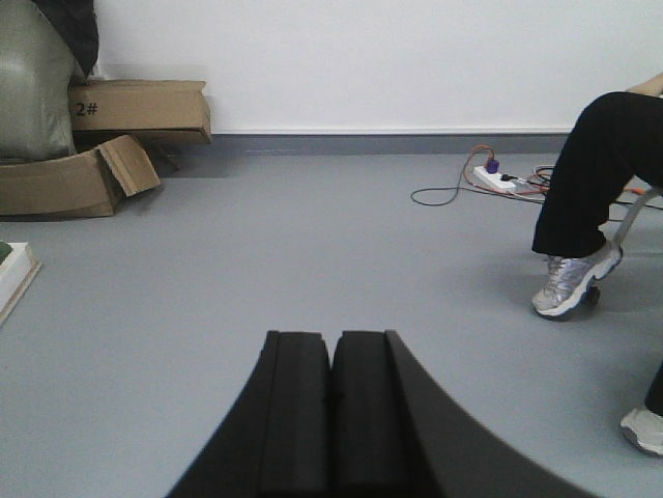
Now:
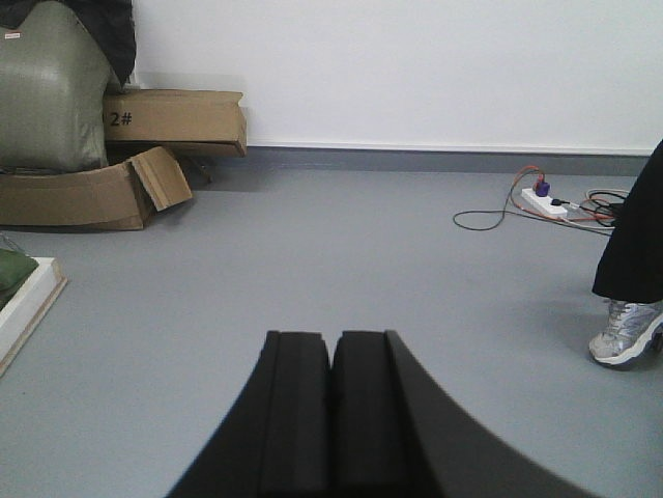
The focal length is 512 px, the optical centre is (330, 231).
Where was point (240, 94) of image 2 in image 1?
[203, 83]
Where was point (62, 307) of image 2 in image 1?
[38, 289]
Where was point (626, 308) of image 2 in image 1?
[562, 264]
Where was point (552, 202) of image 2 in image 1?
[502, 178]
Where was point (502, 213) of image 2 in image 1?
[456, 189]
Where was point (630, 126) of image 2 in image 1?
[571, 105]
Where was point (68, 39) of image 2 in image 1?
[32, 32]
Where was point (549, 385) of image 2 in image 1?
[497, 336]
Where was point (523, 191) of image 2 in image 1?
[475, 169]
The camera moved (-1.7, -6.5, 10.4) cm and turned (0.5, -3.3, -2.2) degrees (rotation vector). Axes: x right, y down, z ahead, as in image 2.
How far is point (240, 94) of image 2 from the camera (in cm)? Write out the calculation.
Same point in image 1: (203, 83)
Lens distortion: small
Without the rotation = (203, 83) rotated by (-0.5, 3.3, 2.2) degrees = (240, 85)
Shift in y = 85 - 94 = -9 px, too small to triangulate
Depth ≈ 212.9 cm
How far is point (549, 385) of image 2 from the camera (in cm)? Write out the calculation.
Same point in image 1: (497, 336)
Lens distortion: small
Without the rotation = (497, 336) rotated by (-0.5, 3.3, 2.2) degrees = (526, 350)
Shift in y = 350 - 385 = -35 px
Pixels from centre = 350 - 231 = 119 px
Depth = (focal length × move down - pixels from centre × move ahead) / shift = (512 × (-6.5) - 119 × 10.4) / (-35) = (-3328 - 1237.6) / (-35) = -4565.6 / (-35) = 130.4 cm
